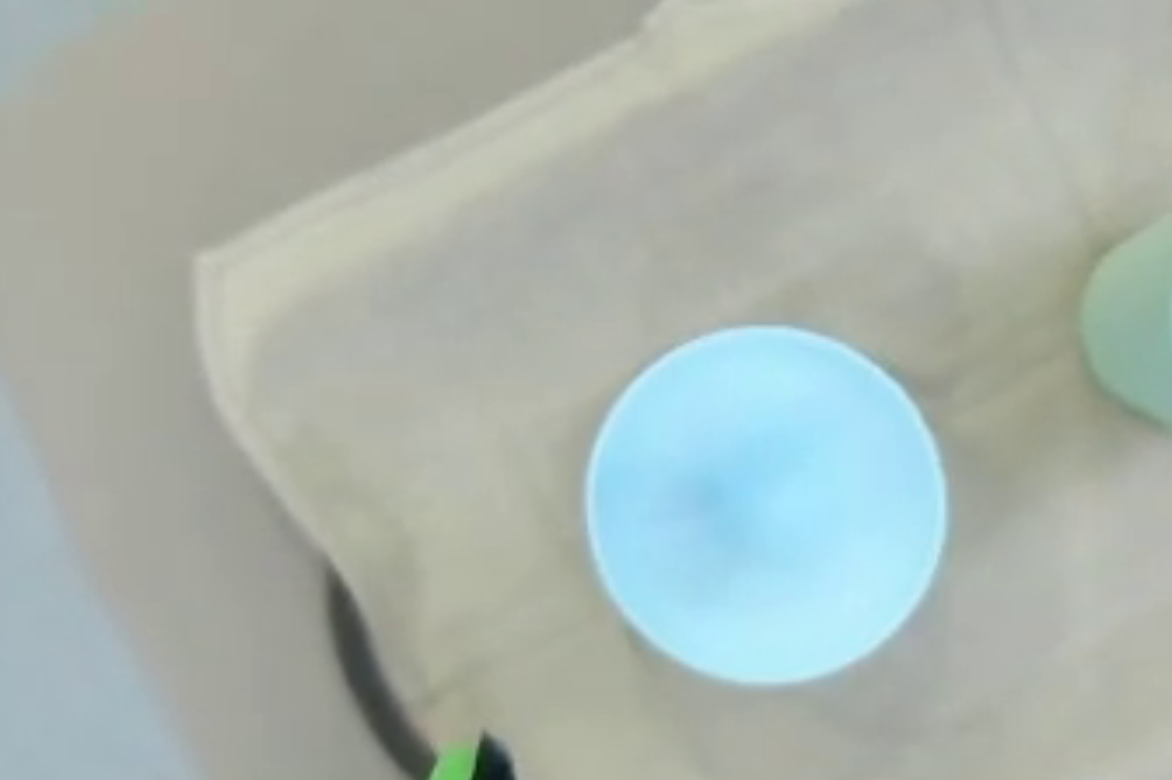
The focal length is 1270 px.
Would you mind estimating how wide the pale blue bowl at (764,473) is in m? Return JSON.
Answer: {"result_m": 0.114}
